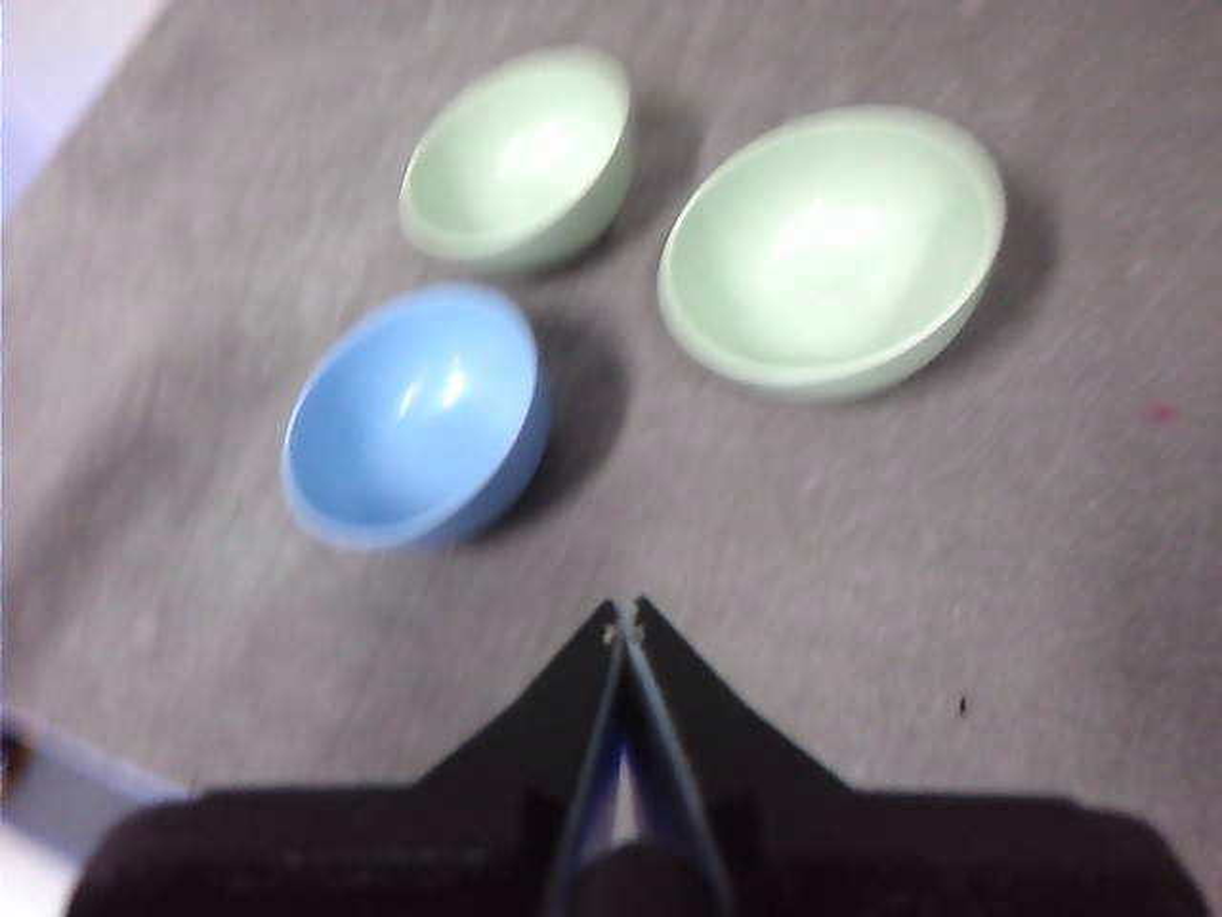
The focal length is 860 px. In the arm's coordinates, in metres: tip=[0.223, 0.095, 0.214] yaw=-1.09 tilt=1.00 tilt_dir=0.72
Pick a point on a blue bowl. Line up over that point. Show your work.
Blue bowl: pixel (411, 415)
Spot straight below the gripper: (832, 850)
Offset right in the picture ~ -0.193 m
Offset up in the picture ~ 0.221 m
Picture right, in the arm's axes = (cos(yaw), sin(yaw)) = (cos(-1.09), sin(-1.09)) = (0.462, -0.887)
Picture up, in the arm's axes = (-sin(yaw), cos(yaw)) = (0.887, 0.462)
Move = offset right * picture right + offset up * picture up = -0.193 * (0.462, -0.887) + 0.221 * (0.887, 0.462) = (0.107, 0.273) m
New position = tip + move = (0.223, 0.095) + (0.107, 0.273) = (0.330, 0.368) m
Distance to move = sqrt(0.107**2 + 0.273**2) = 0.293 m
Lined up before moving (within 0.02 m)? 0.293 >= 0.02, so no
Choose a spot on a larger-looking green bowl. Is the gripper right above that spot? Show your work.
Larger-looking green bowl: pixel (833, 249)
Spot straight below the gripper: (832, 850)
Offset right in the picture ~ 0.038 m
Offset up in the picture ~ 0.254 m
Picture right, in the arm's axes = (cos(yaw), sin(yaw)) = (cos(-1.09), sin(-1.09)) = (0.462, -0.887)
Picture up, in the arm's axes = (-sin(yaw), cos(yaw)) = (0.887, 0.462)
Move = offset right * picture right + offset up * picture up = 0.038 * (0.462, -0.887) + 0.254 * (0.887, 0.462) = (0.243, 0.084) m
New position = tip + move = (0.223, 0.095) + (0.243, 0.084) = (0.466, 0.179) m
Distance to move = sqrt(0.243**2 + 0.084**2) = 0.257 m
Lined up (within 0.02 m)? 0.257 >= 0.02, so no
